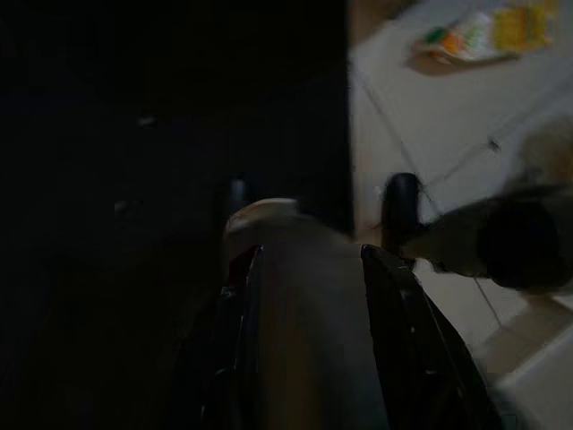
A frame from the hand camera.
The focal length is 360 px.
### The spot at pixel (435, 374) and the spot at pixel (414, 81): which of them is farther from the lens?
spot at pixel (414, 81)

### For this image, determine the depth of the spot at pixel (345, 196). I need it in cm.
66.6

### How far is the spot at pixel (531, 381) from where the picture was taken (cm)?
64.6

